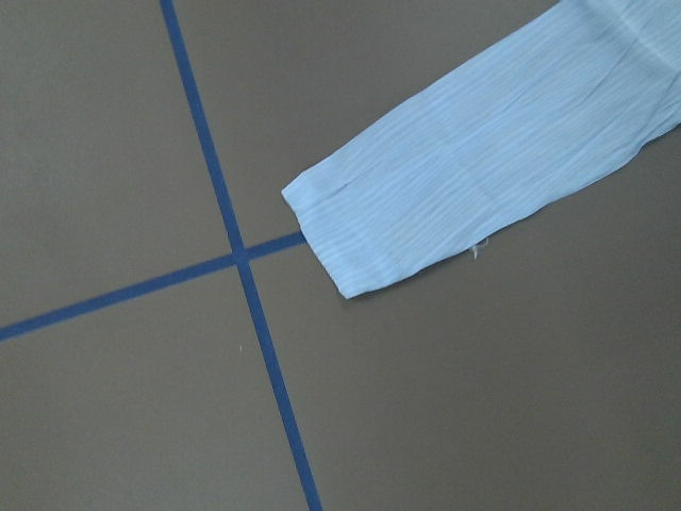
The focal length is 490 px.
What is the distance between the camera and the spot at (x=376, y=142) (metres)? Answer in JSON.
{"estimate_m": 0.391}
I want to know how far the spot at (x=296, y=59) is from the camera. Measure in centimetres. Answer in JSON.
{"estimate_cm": 39.5}
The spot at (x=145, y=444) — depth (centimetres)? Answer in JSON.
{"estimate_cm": 39.0}
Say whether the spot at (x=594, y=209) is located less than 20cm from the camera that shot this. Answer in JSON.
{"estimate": false}
